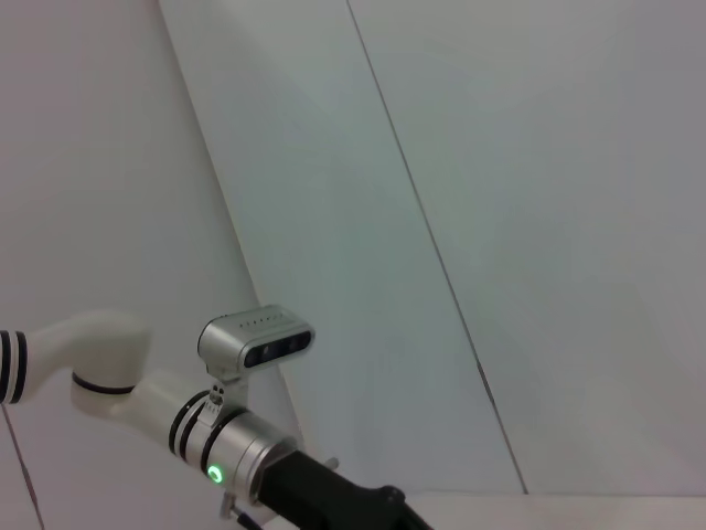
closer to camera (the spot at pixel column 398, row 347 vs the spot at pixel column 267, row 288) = spot at pixel column 398, row 347
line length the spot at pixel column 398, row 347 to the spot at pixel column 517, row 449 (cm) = 20
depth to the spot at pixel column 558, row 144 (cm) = 63
